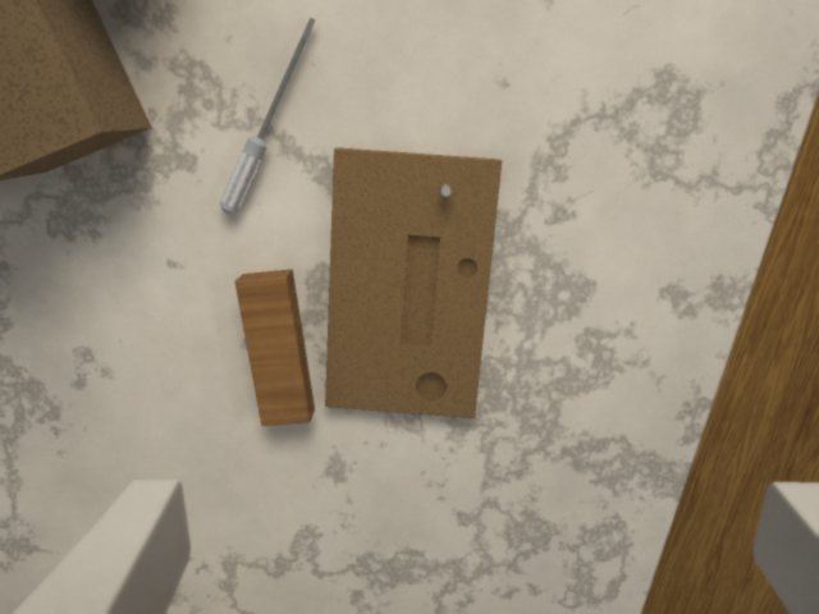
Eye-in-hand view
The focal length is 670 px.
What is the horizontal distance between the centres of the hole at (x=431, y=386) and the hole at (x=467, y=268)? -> 2.9 inches
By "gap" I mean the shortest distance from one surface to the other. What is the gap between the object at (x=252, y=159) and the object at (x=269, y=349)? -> 1.4 inches
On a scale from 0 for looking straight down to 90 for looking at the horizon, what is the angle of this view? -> 17°
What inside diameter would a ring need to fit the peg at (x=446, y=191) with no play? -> 0.2 inches
